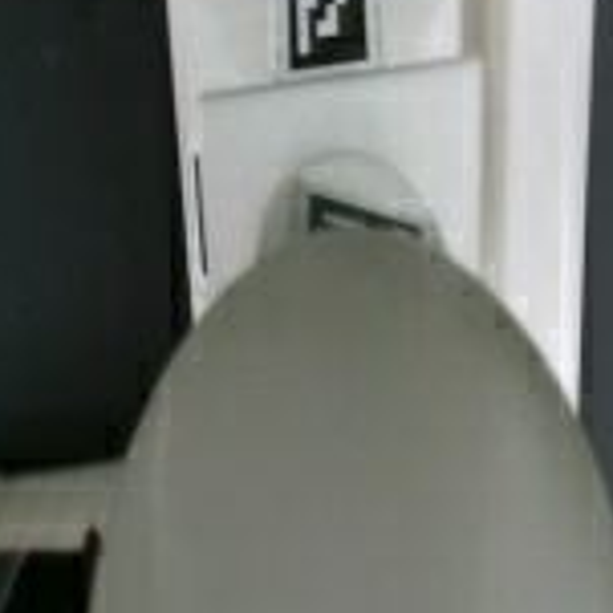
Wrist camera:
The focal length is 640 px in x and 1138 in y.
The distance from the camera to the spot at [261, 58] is 16.6 centimeters.
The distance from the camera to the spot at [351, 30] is 16.3 centimeters.
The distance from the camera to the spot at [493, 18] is 16.3 centimeters.
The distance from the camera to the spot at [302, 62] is 16.2 centimeters.
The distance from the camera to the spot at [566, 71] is 15.5 centimeters.
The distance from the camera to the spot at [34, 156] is 18.8 centimeters.
